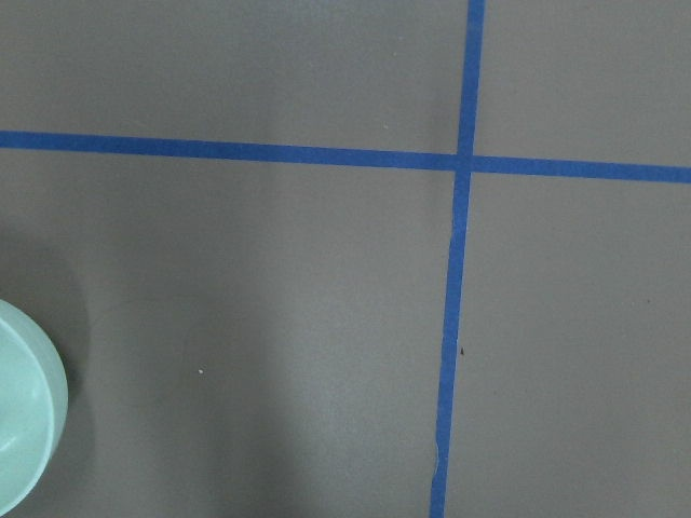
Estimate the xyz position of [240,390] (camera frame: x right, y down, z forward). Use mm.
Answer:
(-68, 86, 322)

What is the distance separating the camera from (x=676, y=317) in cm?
32.9

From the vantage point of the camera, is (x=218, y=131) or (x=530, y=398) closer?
(x=218, y=131)

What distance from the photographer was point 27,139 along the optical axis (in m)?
0.30

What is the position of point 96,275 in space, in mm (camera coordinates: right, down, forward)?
(-154, 11, 308)

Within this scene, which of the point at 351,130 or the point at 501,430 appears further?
the point at 501,430

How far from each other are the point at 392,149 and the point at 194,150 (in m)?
0.12

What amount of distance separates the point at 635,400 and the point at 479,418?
0.11 meters

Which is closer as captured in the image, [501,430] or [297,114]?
[297,114]

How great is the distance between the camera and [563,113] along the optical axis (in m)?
0.31

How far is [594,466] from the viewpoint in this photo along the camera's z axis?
340 millimetres

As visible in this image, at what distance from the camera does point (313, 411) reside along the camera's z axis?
1.069 ft

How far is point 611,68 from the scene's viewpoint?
307mm

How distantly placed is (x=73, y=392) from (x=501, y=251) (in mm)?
287

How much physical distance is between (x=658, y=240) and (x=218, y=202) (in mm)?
282

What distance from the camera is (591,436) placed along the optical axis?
33.7cm

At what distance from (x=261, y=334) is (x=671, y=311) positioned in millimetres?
269

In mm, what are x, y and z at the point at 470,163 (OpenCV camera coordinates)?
(77, -58, 310)

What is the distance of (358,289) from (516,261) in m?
0.10

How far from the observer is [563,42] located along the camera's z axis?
0.30 m

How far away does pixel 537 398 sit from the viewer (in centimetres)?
33.2
